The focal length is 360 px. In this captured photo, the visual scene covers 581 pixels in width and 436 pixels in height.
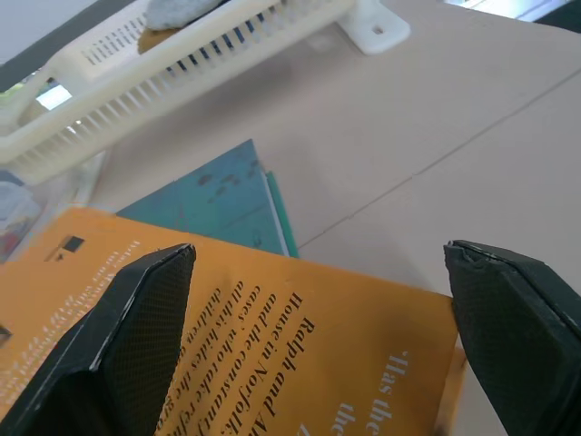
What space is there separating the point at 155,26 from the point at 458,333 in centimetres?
28.8

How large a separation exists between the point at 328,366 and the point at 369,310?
0.018 meters

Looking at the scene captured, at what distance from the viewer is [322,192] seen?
0.210 metres

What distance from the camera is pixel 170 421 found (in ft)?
0.336

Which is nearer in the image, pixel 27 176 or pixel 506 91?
pixel 506 91

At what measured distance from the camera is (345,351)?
3.61 inches

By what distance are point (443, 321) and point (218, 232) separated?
12.9 centimetres

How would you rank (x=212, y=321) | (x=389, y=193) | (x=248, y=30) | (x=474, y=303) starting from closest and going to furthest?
(x=474, y=303) < (x=212, y=321) < (x=389, y=193) < (x=248, y=30)

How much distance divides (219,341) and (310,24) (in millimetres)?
231

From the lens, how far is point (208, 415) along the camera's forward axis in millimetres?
97

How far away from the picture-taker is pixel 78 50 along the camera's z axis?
1.359 ft

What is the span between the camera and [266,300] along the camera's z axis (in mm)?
111

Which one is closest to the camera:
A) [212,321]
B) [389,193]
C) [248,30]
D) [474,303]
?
[474,303]

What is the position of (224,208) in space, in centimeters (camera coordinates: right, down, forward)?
(-3.5, -0.6, 20.2)

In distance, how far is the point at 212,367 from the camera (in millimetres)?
107

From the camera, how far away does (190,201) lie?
0.733 feet

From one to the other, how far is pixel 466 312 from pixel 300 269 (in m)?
0.048

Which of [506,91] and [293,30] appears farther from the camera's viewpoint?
[293,30]

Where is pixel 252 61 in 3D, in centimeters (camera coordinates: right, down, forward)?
(-2.4, -11.6, 26.1)

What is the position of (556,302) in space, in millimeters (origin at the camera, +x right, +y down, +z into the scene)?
(48, 15, 62)

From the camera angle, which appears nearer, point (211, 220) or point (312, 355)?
point (312, 355)

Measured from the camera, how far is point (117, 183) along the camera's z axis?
339 millimetres

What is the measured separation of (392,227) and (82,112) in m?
0.221
